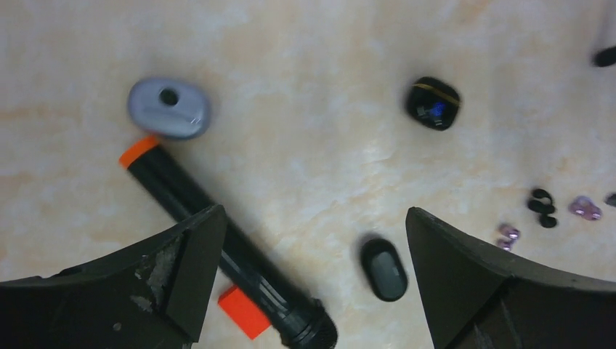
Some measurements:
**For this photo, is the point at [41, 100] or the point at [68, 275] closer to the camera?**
Closer: the point at [68, 275]

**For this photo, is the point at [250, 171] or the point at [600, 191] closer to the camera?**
Closer: the point at [250, 171]

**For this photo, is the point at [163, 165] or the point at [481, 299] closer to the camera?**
Closer: the point at [481, 299]

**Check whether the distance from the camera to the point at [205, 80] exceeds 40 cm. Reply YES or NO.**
NO

